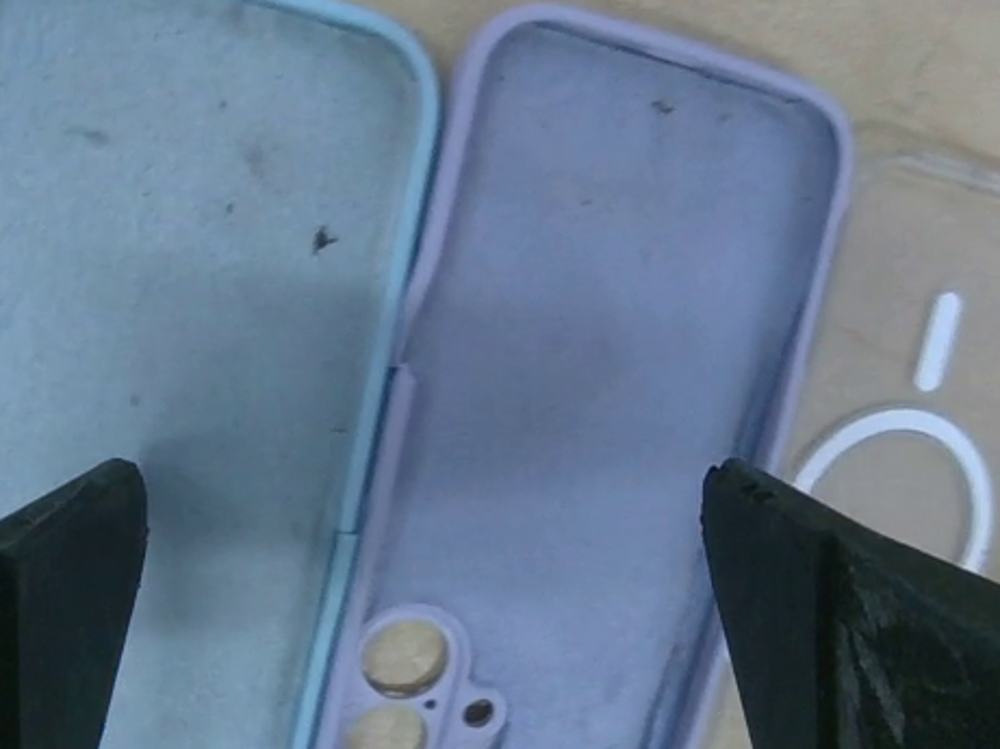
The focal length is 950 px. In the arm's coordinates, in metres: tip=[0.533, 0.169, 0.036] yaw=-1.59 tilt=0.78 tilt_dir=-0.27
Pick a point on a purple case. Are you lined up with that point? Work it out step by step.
Purple case: pixel (610, 300)
Going straight down, the gripper lands at: (401, 454)
Offset right in the image ≈ 0.039 m
Offset up in the image ≈ 0.027 m
Image right, in the arm's axes = (cos(yaw), sin(yaw)) = (cos(-1.59), sin(-1.59)) = (-0.019, -1.000)
Image up, in the arm's axes = (-sin(yaw), cos(yaw)) = (1.000, -0.019)
Move = offset right * image right + offset up * image up = 0.039 * (-0.019, -1.000) + 0.027 * (1.000, -0.019) = (0.026, -0.040) m
New position = tip + move = (0.533, 0.169) + (0.026, -0.040) = (0.559, 0.129) m
Distance to move = sqrt(0.026^2 + (-0.040)^2) = 0.048 m
Lined up (within 0.02 m)? 0.048 >= 0.02, so no
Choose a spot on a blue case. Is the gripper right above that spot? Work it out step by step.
Blue case: pixel (170, 140)
Going straight down, the gripper lands at: (401, 454)
Offset right in the image ≈ -0.037 m
Offset up in the image ≈ 0.053 m
Image right, in the arm's axes = (cos(yaw), sin(yaw)) = (cos(-1.59), sin(-1.59)) = (-0.019, -1.000)
Image up, in the arm's axes = (-sin(yaw), cos(yaw)) = (1.000, -0.019)
Move = offset right * image right + offset up * image up = -0.037 * (-0.019, -1.000) + 0.053 * (1.000, -0.019) = (0.054, 0.036) m
New position = tip + move = (0.533, 0.169) + (0.054, 0.036) = (0.587, 0.205) m
Distance to move = sqrt(0.054^2 + 0.036^2) = 0.065 m
Lined up (within 0.02 m)? 0.065 >= 0.02, so no
